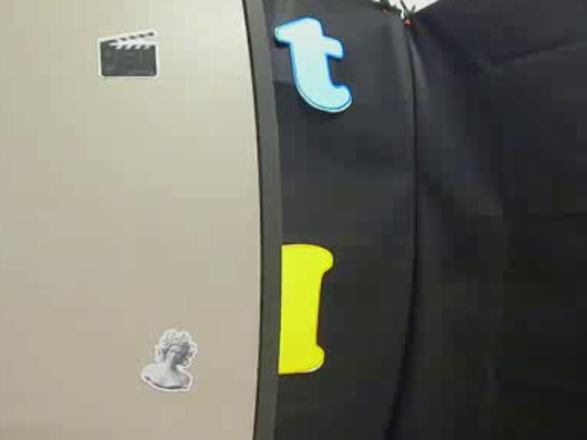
1. How far away does the cabinet located at (34,277) sit from the point where this was shot? A rough figure will do. Spell it out.
Three hundred eleven millimetres
2. How far away does the spot at pixel (509,255) sit from the point where this was shot? A rough figure will do. Spell it out.
Seven hundred seventeen millimetres
3. How far away does the spot at pixel (171,121) sit from the point where this was shot? A rough figure will do. Spell it out.
Three hundred fifty-four millimetres
4. How far away does the spot at pixel (286,132) sit from the point where this was shot? A rough figure will do. Spell it out.
One thousand one hundred ninety-three millimetres
5. How far away does the spot at pixel (179,242) sit from the point where this was shot? A rough figure will do. Spell it out.
Three hundred forty-eight millimetres
6. How far away does the spot at pixel (204,124) sit from the point where this was shot? A rough figure will do. Spell it out.
Three hundred sixty-one millimetres
